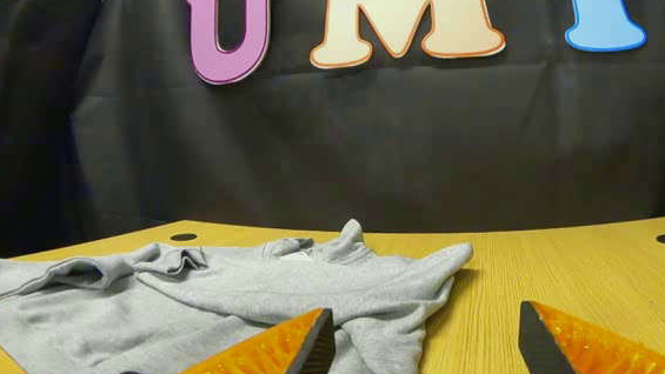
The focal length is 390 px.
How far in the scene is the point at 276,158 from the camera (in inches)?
30.76

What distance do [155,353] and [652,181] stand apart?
2.522 feet

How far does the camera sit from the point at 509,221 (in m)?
0.624

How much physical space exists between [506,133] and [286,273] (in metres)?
0.446

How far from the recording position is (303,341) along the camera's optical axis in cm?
12.5

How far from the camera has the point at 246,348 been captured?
11.9cm

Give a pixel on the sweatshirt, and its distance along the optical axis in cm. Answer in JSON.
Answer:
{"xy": [177, 300], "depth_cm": 38.1}

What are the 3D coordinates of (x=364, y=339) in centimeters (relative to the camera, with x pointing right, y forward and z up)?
(1.7, 26.3, -13.0)

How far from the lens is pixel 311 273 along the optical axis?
0.463 m

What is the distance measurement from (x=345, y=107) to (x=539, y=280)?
496mm

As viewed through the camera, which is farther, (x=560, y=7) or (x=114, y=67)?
(x=114, y=67)

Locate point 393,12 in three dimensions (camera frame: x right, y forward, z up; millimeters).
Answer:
(102, 641, 373)

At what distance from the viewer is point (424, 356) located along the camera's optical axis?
0.260m

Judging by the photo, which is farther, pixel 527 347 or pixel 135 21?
pixel 135 21

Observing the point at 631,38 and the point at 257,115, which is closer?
the point at 631,38

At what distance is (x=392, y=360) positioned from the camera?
232 millimetres

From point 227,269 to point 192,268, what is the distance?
51 mm

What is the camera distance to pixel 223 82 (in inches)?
31.38
